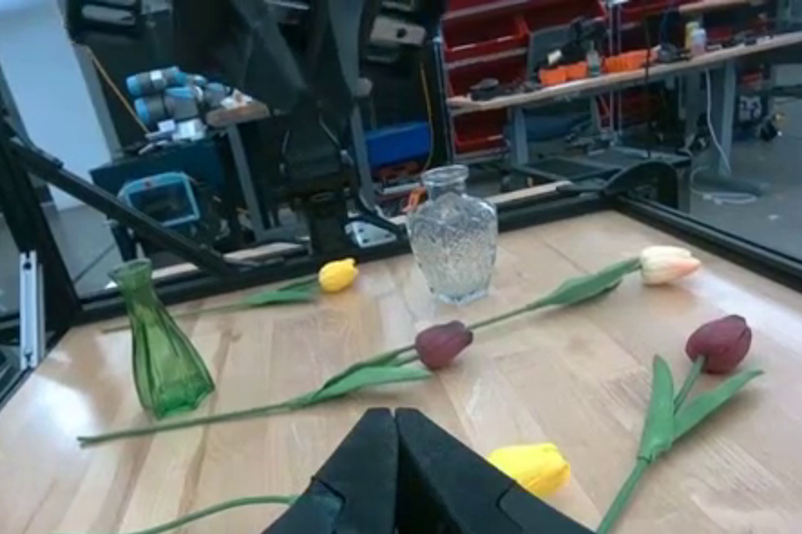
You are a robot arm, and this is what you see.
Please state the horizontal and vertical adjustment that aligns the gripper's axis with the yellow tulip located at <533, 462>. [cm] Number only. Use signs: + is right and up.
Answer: (9.0, -11.8)
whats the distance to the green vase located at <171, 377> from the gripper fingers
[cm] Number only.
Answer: 41.9
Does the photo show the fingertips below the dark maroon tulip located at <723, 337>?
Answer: yes
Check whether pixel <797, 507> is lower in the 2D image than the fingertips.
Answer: yes
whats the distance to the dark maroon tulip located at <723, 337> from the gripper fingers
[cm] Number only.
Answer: 37.1
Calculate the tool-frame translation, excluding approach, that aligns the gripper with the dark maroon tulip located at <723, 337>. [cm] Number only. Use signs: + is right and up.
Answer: (24.5, -8.6)
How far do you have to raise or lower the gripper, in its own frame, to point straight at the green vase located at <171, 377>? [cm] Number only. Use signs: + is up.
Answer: -15.8
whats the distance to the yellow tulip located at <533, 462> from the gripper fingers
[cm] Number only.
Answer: 22.3
